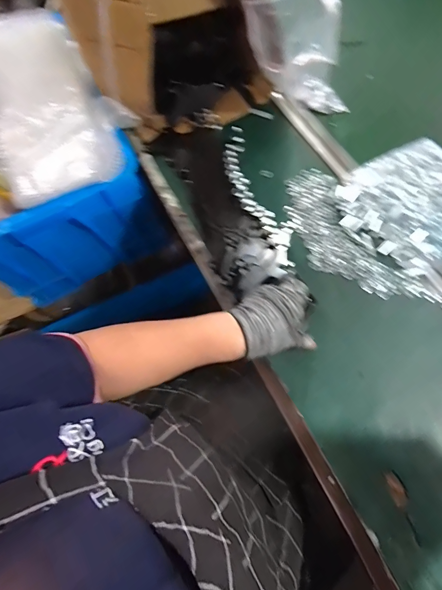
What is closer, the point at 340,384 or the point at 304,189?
the point at 340,384

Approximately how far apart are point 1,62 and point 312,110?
60.4 cm

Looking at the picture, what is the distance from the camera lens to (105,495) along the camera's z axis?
0.793 ft

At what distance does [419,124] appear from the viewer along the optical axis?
3.832 ft

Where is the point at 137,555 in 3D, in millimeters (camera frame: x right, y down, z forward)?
(-50, 158, 226)

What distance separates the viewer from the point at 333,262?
1.670ft

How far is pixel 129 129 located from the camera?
0.617 m

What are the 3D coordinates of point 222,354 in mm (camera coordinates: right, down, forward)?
(4, 66, 401)

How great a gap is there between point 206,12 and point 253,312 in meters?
0.523

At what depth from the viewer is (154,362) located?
1.301 ft

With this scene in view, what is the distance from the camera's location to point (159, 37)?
542 millimetres

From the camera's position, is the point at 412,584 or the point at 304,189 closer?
the point at 412,584

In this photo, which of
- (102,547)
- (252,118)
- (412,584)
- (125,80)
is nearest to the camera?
(102,547)

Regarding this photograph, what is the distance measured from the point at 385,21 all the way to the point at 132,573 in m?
1.529

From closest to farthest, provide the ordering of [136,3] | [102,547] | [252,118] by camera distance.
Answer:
[102,547], [136,3], [252,118]

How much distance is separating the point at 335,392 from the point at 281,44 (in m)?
0.563

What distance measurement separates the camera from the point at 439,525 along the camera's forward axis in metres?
0.398

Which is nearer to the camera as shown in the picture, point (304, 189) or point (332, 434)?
point (332, 434)

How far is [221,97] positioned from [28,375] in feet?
1.918

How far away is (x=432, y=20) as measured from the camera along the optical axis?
0.989 meters

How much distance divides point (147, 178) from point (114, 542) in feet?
1.796

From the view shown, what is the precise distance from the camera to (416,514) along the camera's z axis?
16.04 inches

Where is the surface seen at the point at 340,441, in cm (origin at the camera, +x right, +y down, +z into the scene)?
(15.5, 18.5, 44.1)
